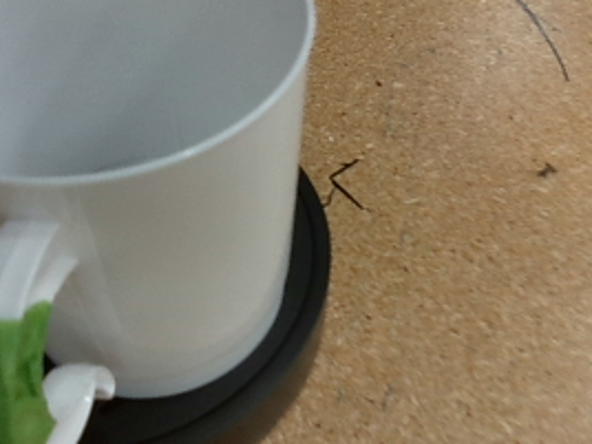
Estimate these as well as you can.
> Between the surface at (367, 442) and the surface at (69, 76), which is nearer the lens?
surface at (69, 76)
> how far away is the surface at (458, 219) from the camera in this shot
Answer in centimetres. Number only.
22.9
> What's the camera's distance to the surface at (107, 261)? Answer in centimetres. Number only.
10.7
> Range to the surface at (219, 188)? Answer in centimetres. Number only.
10.4
> The surface at (219, 188) is how far from the surface at (367, 442)? Answer in centimetres. Number only.
10.7
> How far from the camera would you say the surface at (5, 69) is? Answer in centimetres. Number only.
14.5
> What distance is the surface at (414, 334) from the camera at? Answer in centimetres. Number only.
20.3
